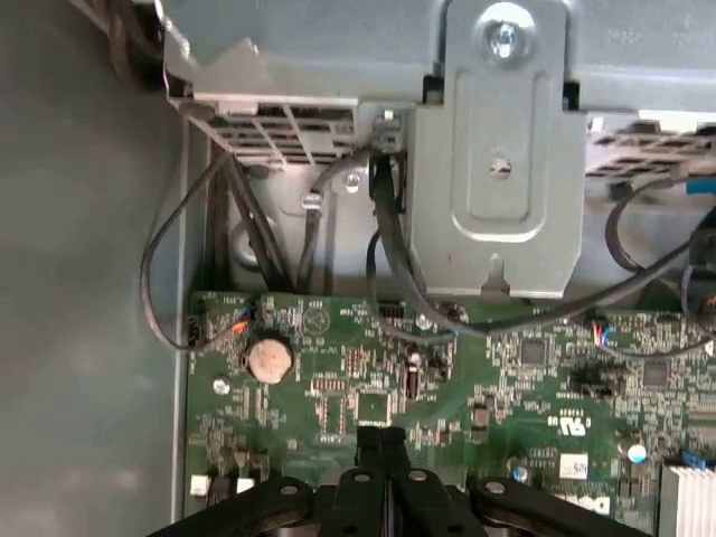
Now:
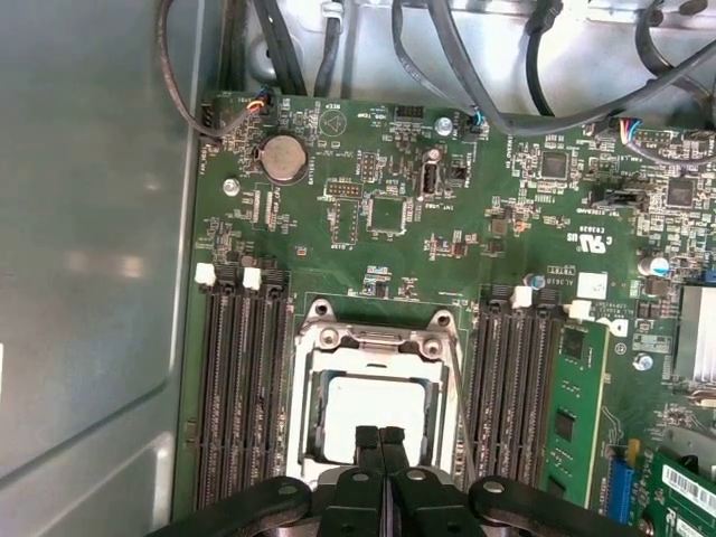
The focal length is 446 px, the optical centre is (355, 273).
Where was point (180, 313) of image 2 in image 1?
[178, 510]
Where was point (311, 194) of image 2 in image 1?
[298, 389]
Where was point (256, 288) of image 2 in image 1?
hidden
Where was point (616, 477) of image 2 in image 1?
out of view
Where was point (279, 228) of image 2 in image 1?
[269, 423]
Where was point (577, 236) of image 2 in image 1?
[558, 420]
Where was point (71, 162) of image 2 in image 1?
[64, 487]
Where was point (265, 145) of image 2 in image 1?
[251, 351]
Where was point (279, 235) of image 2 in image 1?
[269, 430]
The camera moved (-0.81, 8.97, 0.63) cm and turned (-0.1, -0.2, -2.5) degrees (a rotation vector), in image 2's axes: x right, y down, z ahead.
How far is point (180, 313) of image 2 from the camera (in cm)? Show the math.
Same point in image 1: (178, 510)
Lens distortion: small
Without the rotation = (178, 510) rotated by (0.1, 0.2, 2.5) degrees = (170, 501)
Disparity in y = 501 - 313 = 188 px
Pixels from centre = 501 - 273 = 228 px
Depth = (focal length * move down - pixels from centre * move ahead) / disparity = (446 * 8.97 - 228 * 0.63) / 188 = (4000.62 - 143.64) / 188 = 3856.98 / 188 = 20.5 cm
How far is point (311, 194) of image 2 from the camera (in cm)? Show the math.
Same point in image 1: (298, 389)
Lens distortion: small
Without the rotation = (298, 389) rotated by (0.1, 0.2, 2.5) degrees = (295, 386)
Disparity in y = 386 - 194 = 192 px
Pixels from centre = 386 - 273 = 113 px
Depth = (focal length * move down - pixels from centre * move ahead) / disparity = (446 * 8.97 - 113 * 0.63) / 192 = (4000.62 - 71.19) / 192 = 3929.43 / 192 = 20.5 cm
